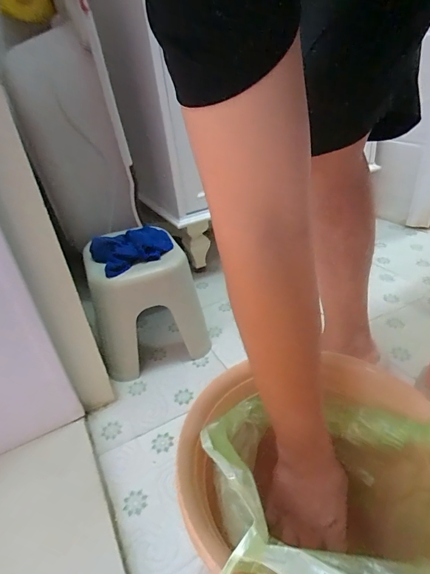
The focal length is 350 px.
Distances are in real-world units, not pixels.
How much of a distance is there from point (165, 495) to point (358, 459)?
0.303m

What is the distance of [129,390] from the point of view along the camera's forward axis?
74.4 cm

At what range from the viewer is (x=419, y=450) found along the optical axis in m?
0.354

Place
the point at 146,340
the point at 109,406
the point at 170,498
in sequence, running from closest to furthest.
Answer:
the point at 170,498, the point at 109,406, the point at 146,340

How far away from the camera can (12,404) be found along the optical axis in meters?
0.666

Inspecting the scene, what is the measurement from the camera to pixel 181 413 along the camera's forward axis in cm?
69.0

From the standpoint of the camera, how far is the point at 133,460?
24.17 inches

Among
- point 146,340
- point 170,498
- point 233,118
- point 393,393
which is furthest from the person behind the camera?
point 146,340

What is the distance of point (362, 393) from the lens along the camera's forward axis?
38.9cm

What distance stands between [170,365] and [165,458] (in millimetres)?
216

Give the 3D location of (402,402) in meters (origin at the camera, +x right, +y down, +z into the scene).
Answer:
(0.194, 0.120, 0.367)

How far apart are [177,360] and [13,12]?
88.9 cm

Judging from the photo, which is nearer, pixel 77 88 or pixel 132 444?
pixel 132 444

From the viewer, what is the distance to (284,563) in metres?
0.239

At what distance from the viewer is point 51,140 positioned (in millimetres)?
704

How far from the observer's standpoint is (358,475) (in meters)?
0.455

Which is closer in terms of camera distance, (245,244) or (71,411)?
(245,244)

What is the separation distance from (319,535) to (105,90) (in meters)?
0.842

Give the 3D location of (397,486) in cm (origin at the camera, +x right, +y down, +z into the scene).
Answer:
(20.1, 22.0, 39.2)

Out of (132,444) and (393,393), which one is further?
(132,444)

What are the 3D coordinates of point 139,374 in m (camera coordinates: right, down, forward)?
(-0.162, 0.188, 0.767)

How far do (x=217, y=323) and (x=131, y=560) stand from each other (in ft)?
1.687

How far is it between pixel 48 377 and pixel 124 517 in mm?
318
